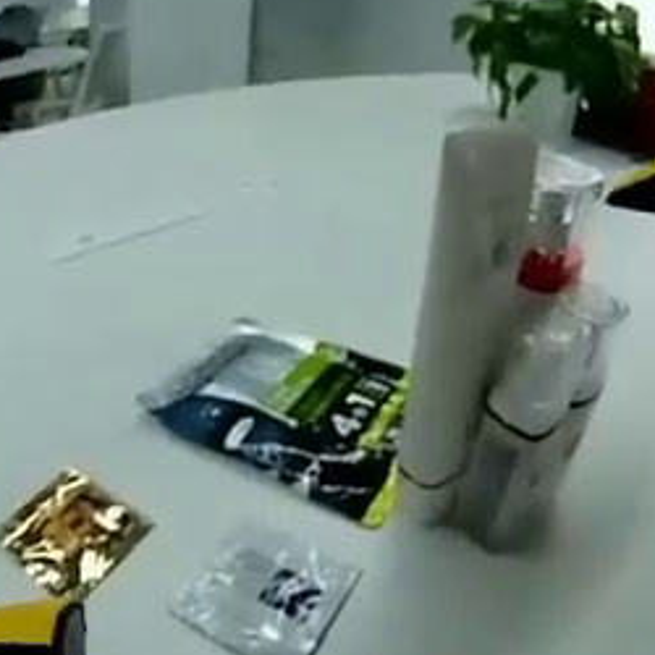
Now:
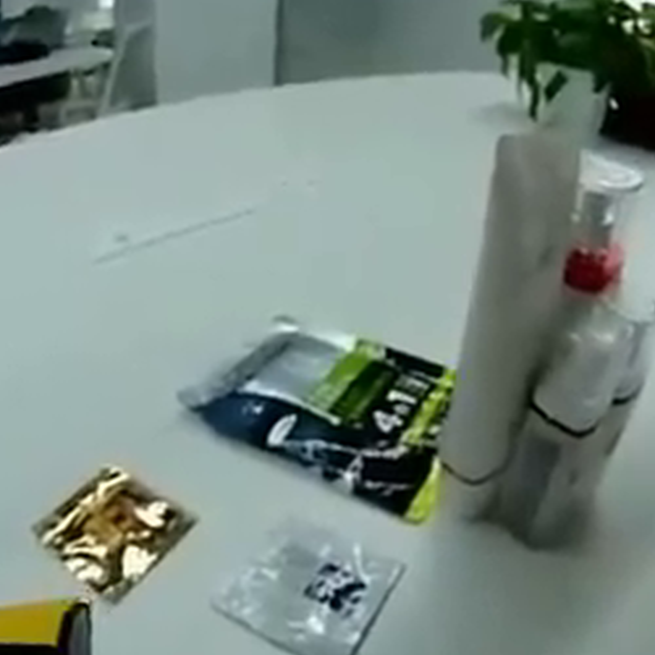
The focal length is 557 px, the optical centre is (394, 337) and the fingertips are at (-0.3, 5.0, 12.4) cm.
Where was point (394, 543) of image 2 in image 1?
[351, 548]
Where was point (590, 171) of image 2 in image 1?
[549, 170]
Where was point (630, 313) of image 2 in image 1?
[587, 313]
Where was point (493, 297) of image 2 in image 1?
[445, 298]
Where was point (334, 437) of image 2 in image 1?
[291, 440]
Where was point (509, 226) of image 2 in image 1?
[461, 225]
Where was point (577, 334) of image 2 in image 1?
[532, 335]
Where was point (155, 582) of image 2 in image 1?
[112, 587]
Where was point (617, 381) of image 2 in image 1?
[574, 383]
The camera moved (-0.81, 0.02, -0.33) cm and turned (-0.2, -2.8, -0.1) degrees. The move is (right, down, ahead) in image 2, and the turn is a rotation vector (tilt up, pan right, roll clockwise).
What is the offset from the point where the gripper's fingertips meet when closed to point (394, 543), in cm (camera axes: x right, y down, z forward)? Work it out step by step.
Match in image 1: (351, 548)
Lens distortion: too large to triangulate
Estimated depth ≈ 25.4 cm
Right of the camera ≈ 0.0 cm
Down from the camera ≈ 9.9 cm
Offset = (right, down, depth) − fingertips = (0.0, 9.9, 25.4) − (-0.3, 5.0, 12.4) = (0.3, 4.9, 13.0) cm
Between the fingers? no
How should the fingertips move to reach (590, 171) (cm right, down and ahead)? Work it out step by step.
Match in image 1: (549, 170)
Lens distortion: too large to triangulate
Estimated depth ≈ 21.7 cm
Right of the camera ≈ 8.3 cm
Down from the camera ≈ -7.0 cm
Offset = (right, down, depth) − fingertips = (8.3, -7.0, 21.7) − (-0.3, 5.0, 12.4) = (8.6, -12.0, 9.3) cm
Between the fingers? no
